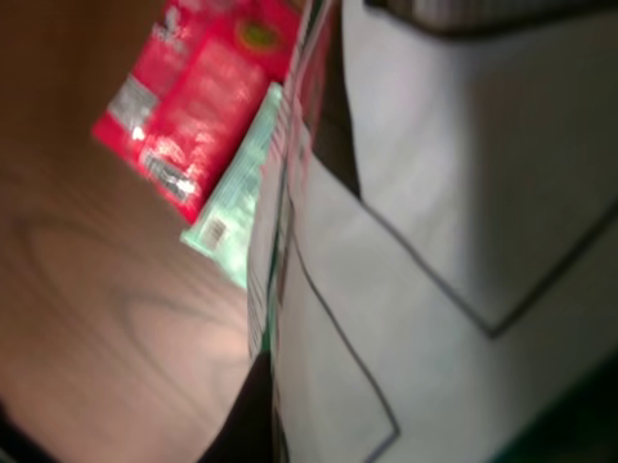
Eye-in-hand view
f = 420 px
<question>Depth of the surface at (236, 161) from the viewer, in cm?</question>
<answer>28.0cm</answer>
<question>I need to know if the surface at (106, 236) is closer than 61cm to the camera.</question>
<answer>Yes</answer>
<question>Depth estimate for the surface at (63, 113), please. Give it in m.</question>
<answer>0.331m</answer>
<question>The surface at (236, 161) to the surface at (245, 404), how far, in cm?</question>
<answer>23.0cm</answer>
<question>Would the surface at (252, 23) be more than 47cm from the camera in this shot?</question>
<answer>No</answer>
